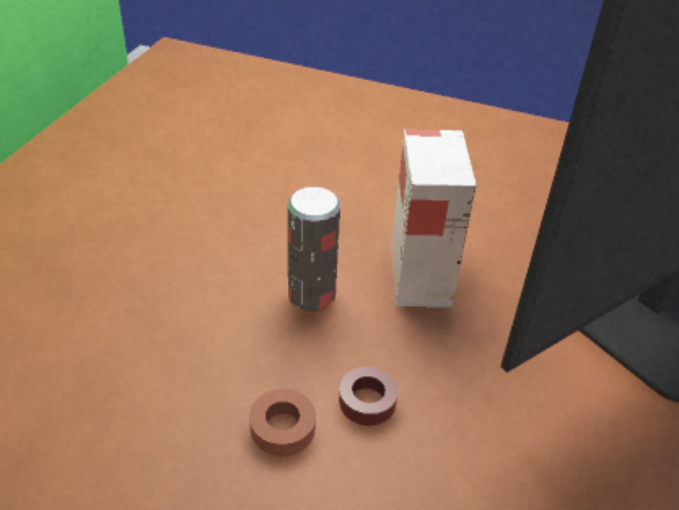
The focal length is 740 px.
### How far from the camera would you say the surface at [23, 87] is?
44.4 inches

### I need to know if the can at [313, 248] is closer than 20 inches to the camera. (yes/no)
no

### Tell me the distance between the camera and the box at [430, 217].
29.2 inches

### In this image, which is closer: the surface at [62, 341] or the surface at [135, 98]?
the surface at [62, 341]

